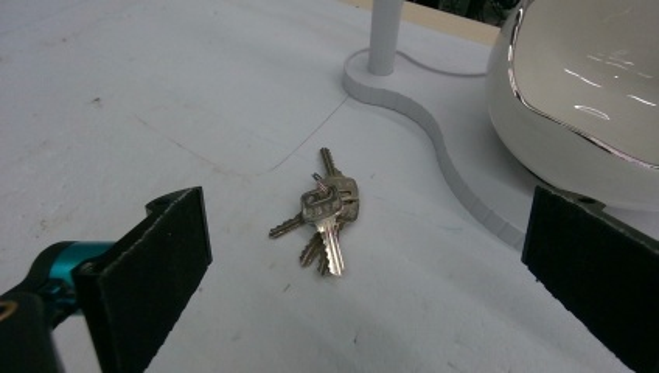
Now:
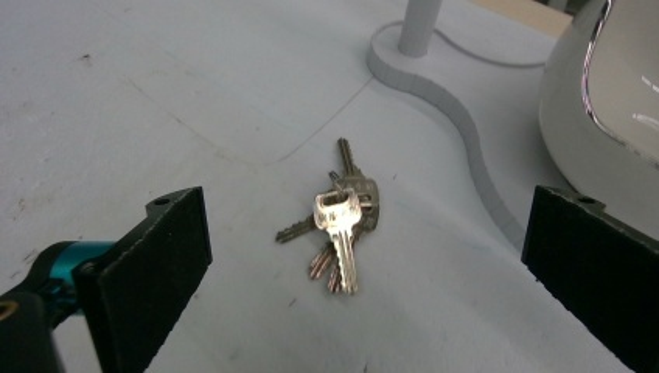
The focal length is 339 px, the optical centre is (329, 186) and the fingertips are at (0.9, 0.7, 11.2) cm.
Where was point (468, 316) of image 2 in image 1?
[446, 287]
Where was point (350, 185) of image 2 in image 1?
[332, 183]
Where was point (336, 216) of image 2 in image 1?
[321, 210]
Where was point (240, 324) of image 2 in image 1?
[239, 310]
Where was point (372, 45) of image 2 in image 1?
[345, 70]
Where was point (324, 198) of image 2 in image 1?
[309, 195]
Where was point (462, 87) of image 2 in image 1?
[426, 97]
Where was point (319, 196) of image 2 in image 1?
[305, 194]
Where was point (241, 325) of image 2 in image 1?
[241, 311]
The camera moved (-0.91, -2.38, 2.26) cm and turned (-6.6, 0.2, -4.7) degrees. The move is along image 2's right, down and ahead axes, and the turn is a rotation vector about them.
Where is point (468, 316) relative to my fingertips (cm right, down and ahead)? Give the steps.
Match in image 1: (446, 287)
Lens distortion: small
With the camera's turn undone = (446, 287) rotated by (6.6, -0.2, 4.7) degrees = (435, 254)
Shift in y = 254 - 316 = -62 px
Pixels from centre = 254 - 186 = 68 px
Depth = (focal length * move down - pixels from centre * move ahead) / shift = (339 * (-2.38) - 68 * 2.26) / (-62) = (-806.82 - 153.68) / (-62) = -960.5 / (-62) = 15.5 cm
Right of the camera = (x - centre x) * depth / focal length = (468 - 329) * 15.5 / 339 = 6.4 cm
Down from the camera = (y - centre y) * depth / focal length = (316 - 186) * 15.5 / 339 = 5.9 cm
From the fingertips = (right, down, depth) - fingertips = (6.4, 5.9, 15.5) - (0.9, 0.7, 11.2) = (5.5, 5.2, 4.3) cm
Would closing now pinch that exact spot? no
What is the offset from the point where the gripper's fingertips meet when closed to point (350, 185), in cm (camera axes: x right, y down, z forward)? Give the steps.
Match in image 1: (332, 183)
Lens distortion: small
With the camera's turn undone = (332, 183) rotated by (6.6, -0.2, 4.7) degrees = (333, 144)
Shift in y = 144 - 185 = -41 px
Pixels from centre = 144 - 186 = -42 px
Depth = (focal length * move down - pixels from centre * move ahead) / shift = (339 * (-2.38) - (-42) * 2.26) / (-41) = (-806.82 - (-94.92)) / (-41) = -711.9 / (-41) = 17.4 cm
Right of the camera = (x - centre x) * depth / focal length = (350 - 329) * 17.4 / 339 = 1.1 cm
Down from the camera = (y - centre y) * depth / focal length = (185 - 186) * 17.4 / 339 = -0.1 cm
From the fingertips = (right, down, depth) - fingertips = (1.1, -0.1, 17.4) - (0.9, 0.7, 11.2) = (0.2, -0.8, 6.2) cm
Would closing now pinch that exact spot? no
